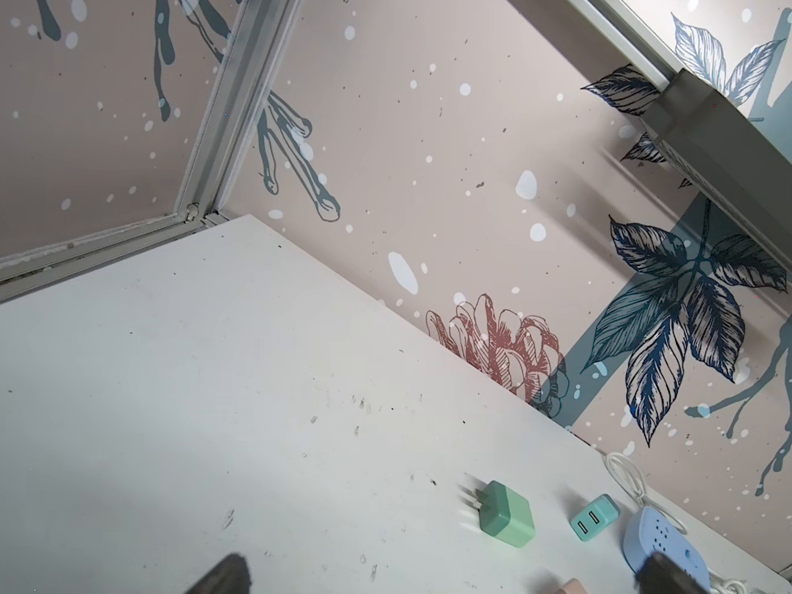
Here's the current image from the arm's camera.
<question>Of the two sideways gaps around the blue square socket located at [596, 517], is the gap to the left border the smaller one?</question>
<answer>no</answer>
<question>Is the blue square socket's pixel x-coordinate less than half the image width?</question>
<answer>no</answer>
